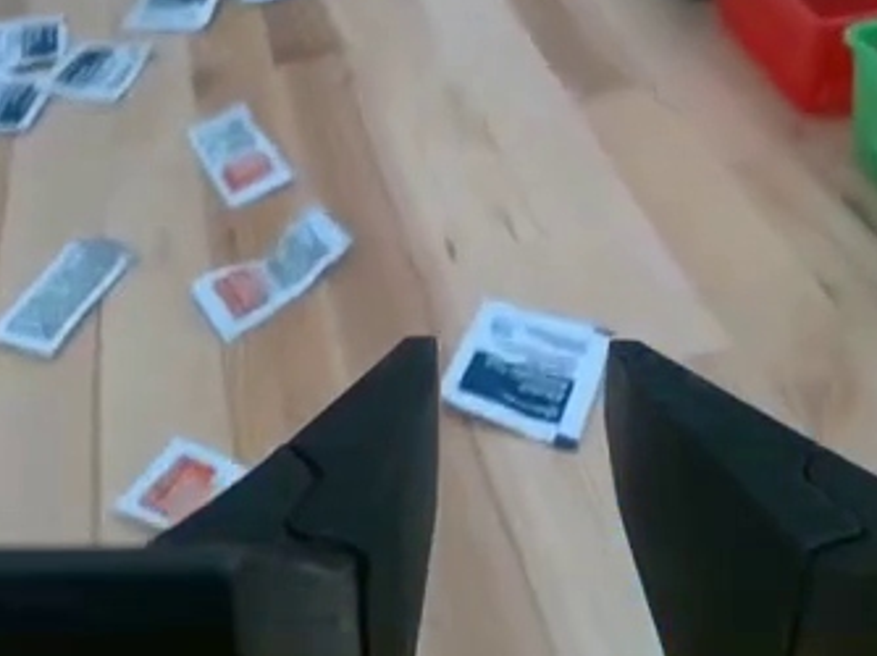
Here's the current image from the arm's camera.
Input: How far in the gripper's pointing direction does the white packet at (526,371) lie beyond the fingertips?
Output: approx. 16.5cm
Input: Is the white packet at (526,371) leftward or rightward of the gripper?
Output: right
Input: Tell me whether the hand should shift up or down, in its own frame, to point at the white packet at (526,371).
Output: down
